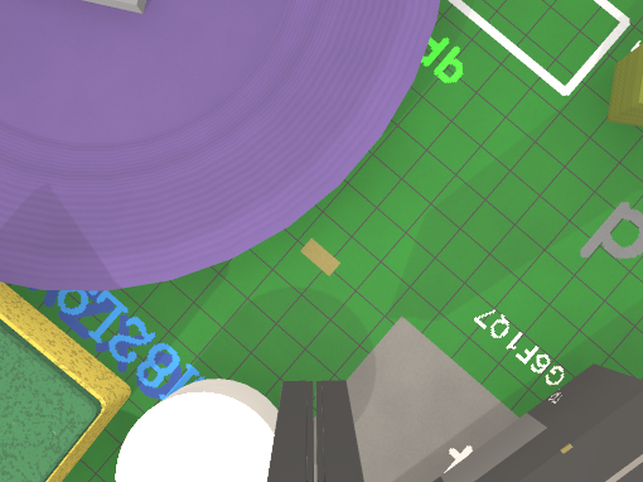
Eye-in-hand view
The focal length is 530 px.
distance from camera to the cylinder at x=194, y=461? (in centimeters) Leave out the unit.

17.6

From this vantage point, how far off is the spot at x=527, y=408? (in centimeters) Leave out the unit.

19.7

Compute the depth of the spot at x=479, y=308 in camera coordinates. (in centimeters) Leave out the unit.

20.0

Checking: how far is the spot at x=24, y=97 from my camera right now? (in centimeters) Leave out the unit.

20.7

